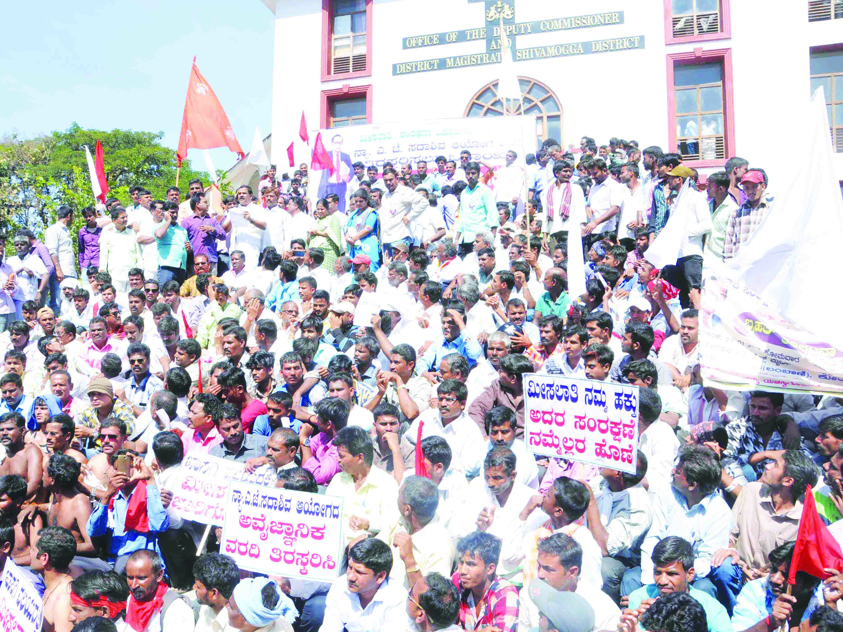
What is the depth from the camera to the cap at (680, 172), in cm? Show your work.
Edge pixels: (670, 171), (694, 174)
Physical size parallel to the image plane ≈ 22.5 cm
Size in pixels = √((694 − 670)² + (174 − 171)²) = 24 px
Focal length ≈ 720 px
Distance = focal length × physical size / size in pixels = 720 × 22.5 / 24 = 675.0 cm
